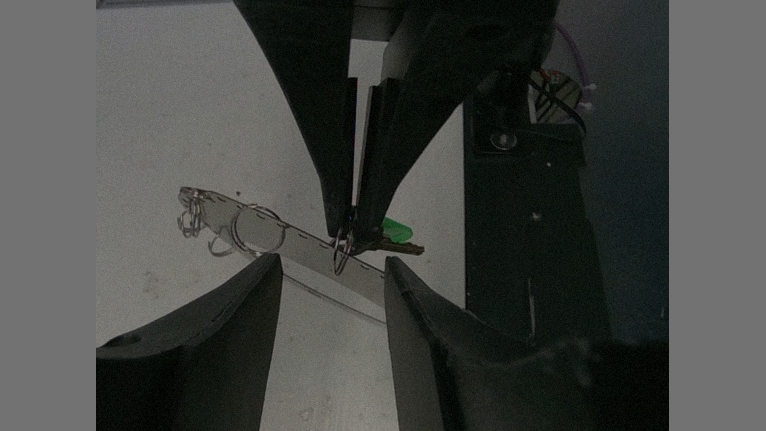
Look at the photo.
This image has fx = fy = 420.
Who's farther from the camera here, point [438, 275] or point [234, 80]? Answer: Given point [438, 275] and point [234, 80], the farther one from the lens is point [234, 80].
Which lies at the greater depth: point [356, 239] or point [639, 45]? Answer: In terms of distance to the camera, between point [356, 239] and point [639, 45] the larger belongs to point [639, 45].
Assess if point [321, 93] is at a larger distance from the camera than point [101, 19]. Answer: no
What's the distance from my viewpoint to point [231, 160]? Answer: The distance from the camera to point [231, 160] comes out to 543 millimetres.
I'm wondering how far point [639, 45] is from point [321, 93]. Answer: The segment joining point [321, 93] and point [639, 45] has a length of 644 millimetres.
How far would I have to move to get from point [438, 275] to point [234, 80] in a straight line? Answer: The direct distance between point [438, 275] and point [234, 80] works out to 428 millimetres.
